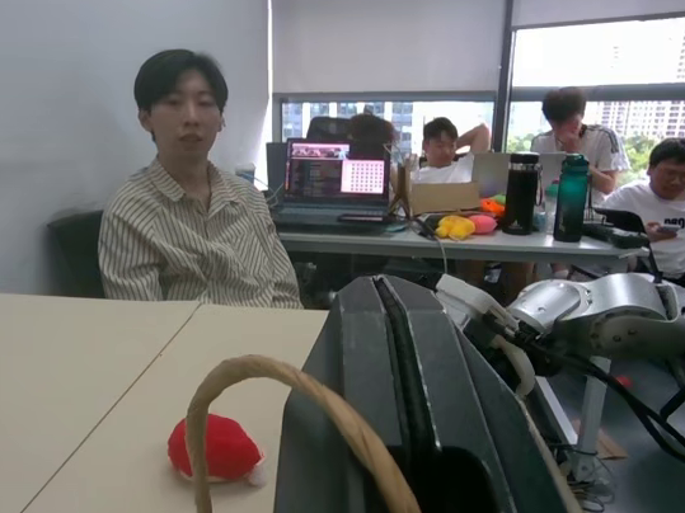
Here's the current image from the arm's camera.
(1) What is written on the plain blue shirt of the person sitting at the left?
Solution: The shirt of the person at the left isn't plain blue; it is a light collared shirt with dark stripes.
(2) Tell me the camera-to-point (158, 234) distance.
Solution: around 93.7 centimetres
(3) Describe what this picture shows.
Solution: An office-like room seen past a dark gripper, with a red plush-looking object on a pale table in front, a person sitting at the left, and several people at a desk with laptops and bottles by the windows.
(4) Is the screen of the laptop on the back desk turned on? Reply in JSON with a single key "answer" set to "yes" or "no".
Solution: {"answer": "yes"}
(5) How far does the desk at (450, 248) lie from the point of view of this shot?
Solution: around 115.9 centimetres
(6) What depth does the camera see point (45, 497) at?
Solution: around 38.3 centimetres
